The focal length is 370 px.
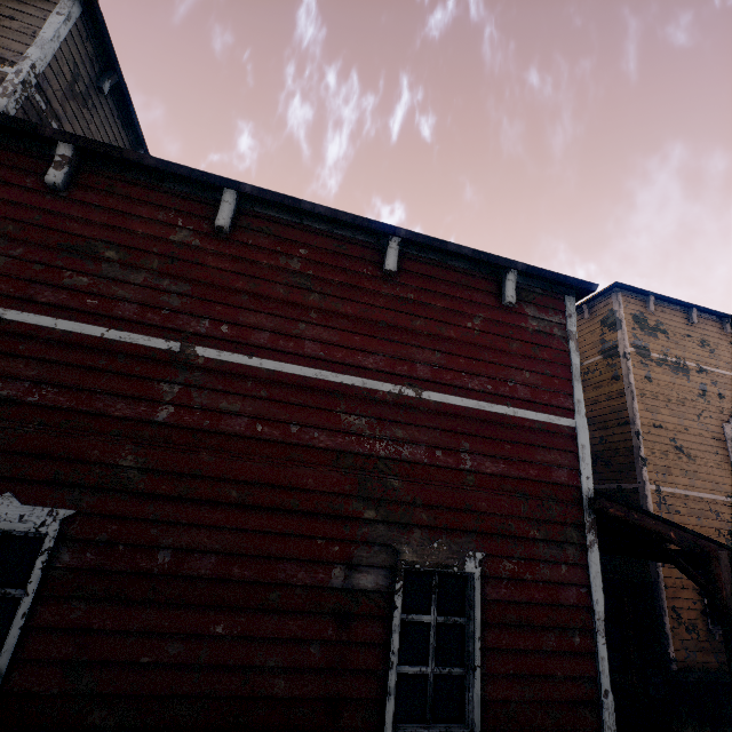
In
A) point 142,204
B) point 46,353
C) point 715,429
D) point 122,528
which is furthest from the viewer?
point 715,429

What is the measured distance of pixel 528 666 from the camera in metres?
3.77

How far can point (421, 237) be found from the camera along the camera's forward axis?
489 centimetres

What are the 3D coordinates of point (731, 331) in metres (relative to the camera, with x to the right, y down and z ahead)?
(12.40, -1.18, 12.42)

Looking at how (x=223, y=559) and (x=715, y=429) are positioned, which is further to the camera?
(x=715, y=429)

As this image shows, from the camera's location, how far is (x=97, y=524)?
323 centimetres

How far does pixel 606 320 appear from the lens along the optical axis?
11883 mm

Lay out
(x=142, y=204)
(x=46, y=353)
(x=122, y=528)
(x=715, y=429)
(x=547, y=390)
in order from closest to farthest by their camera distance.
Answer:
(x=122, y=528)
(x=46, y=353)
(x=142, y=204)
(x=547, y=390)
(x=715, y=429)

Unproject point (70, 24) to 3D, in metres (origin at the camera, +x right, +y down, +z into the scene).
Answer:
(-4.89, -5.65, 6.06)

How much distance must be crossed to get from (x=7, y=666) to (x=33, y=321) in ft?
9.47

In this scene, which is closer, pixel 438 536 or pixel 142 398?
pixel 142 398

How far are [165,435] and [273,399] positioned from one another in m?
1.09

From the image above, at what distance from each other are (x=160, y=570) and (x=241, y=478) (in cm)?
98

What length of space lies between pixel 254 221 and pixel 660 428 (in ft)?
39.2

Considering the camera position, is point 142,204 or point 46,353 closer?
point 46,353

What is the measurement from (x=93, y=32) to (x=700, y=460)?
17322 millimetres

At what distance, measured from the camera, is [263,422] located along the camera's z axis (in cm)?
387

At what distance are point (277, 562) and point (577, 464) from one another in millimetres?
3780

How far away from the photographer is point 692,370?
11.5 m

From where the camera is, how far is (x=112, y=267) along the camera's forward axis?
3973mm

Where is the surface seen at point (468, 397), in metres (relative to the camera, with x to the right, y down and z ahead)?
(1.28, 0.39, 4.57)

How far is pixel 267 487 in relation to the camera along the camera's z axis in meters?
3.68

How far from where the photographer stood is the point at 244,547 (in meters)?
3.46
